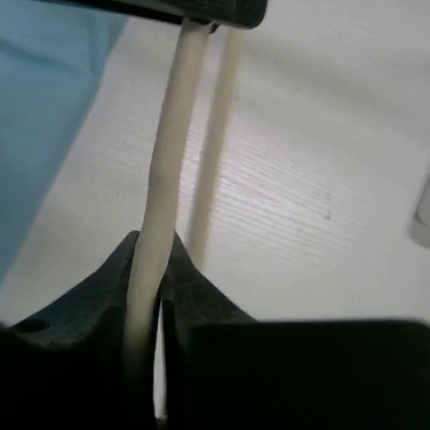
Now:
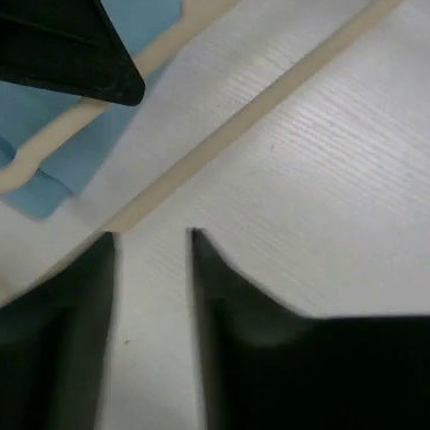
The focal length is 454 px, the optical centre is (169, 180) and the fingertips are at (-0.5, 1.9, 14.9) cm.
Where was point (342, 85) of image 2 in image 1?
[227, 159]
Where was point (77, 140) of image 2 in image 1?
out of view
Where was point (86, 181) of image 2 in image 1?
out of view
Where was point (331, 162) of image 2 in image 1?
[230, 231]
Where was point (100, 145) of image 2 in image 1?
[2, 251]
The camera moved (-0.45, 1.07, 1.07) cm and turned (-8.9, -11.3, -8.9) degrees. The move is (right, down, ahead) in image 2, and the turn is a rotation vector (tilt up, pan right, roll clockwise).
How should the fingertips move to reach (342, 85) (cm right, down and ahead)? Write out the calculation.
Match in image 1: (227, 159)
Lens distortion: small
Without the rotation = (227, 159) rotated by (8.9, 11.3, 8.9) degrees = (332, 102)
Shift in y = 102 - 85 = 17 px
Pixels from centre = 102 - 180 = -78 px
Depth = (focal length × move down - pixels from centre × move ahead) / shift = (454 × 1.07 - (-78) × 1.07) / 17 = (485.78 - (-83.46)) / 17 = 569.24 / 17 = 33.5 cm
Right of the camera ≈ 12.9 cm
Down from the camera ≈ -7.1 cm
Offset = (right, down, depth) - fingertips = (12.9, -7.1, 33.5) - (-0.5, 1.9, 14.9) = (13.4, -9.0, 18.6) cm
Between the fingers? no
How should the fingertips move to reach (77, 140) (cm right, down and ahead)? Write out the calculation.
Match in image 1: out of view, so can't triangulate
Depth ≈ 32.3 cm
Right of the camera = (x - centre x) × depth / focal length = (77 - 169) × 32.3 / 454 = -6.5 cm
Down from the camera = (y - centre y) × depth / focal length = (140 - 180) × 32.3 / 454 = -2.8 cm
Offset = (right, down, depth) - fingertips = (-6.5, -2.8, 32.3) - (-0.5, 1.9, 14.9) = (-6.0, -4.7, 17.4) cm
Between the fingers? no
